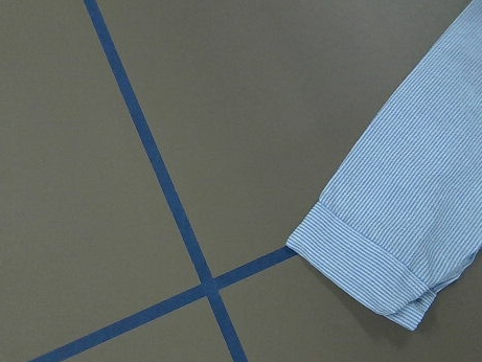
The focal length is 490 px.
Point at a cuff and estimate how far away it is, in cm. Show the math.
Pixel: (358, 266)
Endpoints: (301, 222), (423, 314)
Size in pixels = sqrt((423 - 301)^2 + (314 - 222)^2) = 153 px
Real size ≈ 11.4 cm
Distance = focal length * real size / size in pixels = 490 * 11.4 / 153 = 36.5 cm
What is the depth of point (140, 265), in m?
0.382
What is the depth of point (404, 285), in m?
0.368
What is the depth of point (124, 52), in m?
0.422
